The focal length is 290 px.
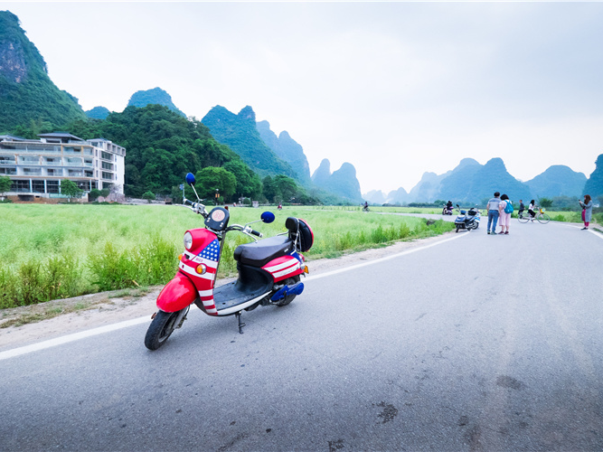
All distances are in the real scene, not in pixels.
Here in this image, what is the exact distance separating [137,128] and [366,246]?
249ft

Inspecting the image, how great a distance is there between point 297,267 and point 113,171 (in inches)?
2616

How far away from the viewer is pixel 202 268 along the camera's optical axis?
8.33 feet

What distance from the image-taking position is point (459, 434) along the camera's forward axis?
153cm

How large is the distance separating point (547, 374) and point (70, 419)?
3067mm

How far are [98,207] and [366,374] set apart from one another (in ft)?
117

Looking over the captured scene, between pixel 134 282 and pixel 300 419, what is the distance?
3429 millimetres

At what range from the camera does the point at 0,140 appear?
5269 cm

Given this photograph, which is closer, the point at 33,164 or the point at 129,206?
the point at 129,206

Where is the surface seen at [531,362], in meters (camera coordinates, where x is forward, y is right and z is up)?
(2.19, 1.75, -1.04)

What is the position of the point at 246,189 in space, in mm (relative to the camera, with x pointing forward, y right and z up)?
(65707, -12103, 8098)

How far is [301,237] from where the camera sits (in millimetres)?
3765

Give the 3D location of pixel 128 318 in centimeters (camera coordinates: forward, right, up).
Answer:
(298, -172, -93)

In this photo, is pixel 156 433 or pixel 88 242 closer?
pixel 156 433

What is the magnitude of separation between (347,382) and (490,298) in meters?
2.70

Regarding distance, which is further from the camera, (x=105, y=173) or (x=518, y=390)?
(x=105, y=173)

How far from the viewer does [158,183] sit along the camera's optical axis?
6003cm

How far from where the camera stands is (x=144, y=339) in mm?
2568

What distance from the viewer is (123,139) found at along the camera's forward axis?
221ft

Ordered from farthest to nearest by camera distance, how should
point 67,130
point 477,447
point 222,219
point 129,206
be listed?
point 67,130 > point 129,206 > point 222,219 > point 477,447

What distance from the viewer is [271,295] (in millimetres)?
3239

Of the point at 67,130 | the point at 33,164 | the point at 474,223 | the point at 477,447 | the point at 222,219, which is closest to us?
the point at 477,447

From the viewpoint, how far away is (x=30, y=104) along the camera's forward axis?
79.6 m
